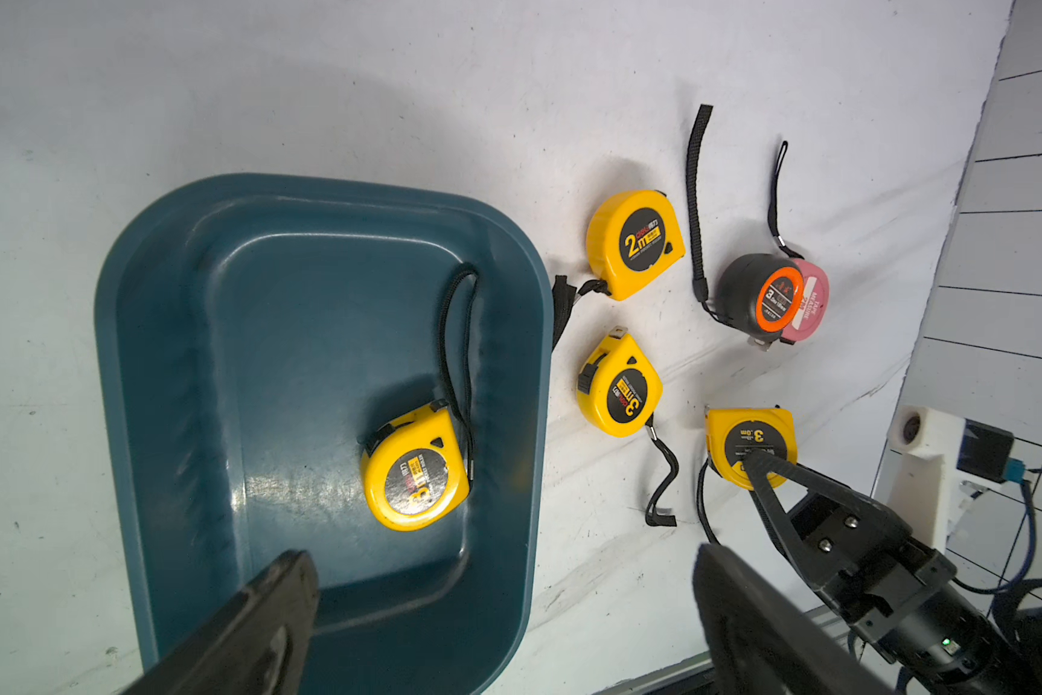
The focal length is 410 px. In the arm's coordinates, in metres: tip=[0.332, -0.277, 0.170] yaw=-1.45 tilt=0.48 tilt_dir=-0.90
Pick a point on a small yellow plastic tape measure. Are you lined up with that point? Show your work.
Small yellow plastic tape measure: pixel (632, 235)
Spot straight below the gripper: (379, 372)
Offset right in the image ≈ 0.146 m
Offset up in the image ≈ 0.069 m
Image right, in the arm's axes = (cos(yaw), sin(yaw)) = (cos(-1.45), sin(-1.45)) = (0.121, -0.993)
Image up, in the arm's axes = (-sin(yaw), cos(yaw)) = (0.993, 0.121)
Move = offset right * image right + offset up * image up = 0.146 * (0.121, -0.993) + 0.069 * (0.993, 0.121) = (0.086, -0.137) m
New position = tip + move = (0.332, -0.277) + (0.086, -0.137) = (0.418, -0.414) m
Distance to move = sqrt(0.086^2 + (-0.137)^2) = 0.162 m
Lined up (within 0.02 m)? 0.162 >= 0.02, so no
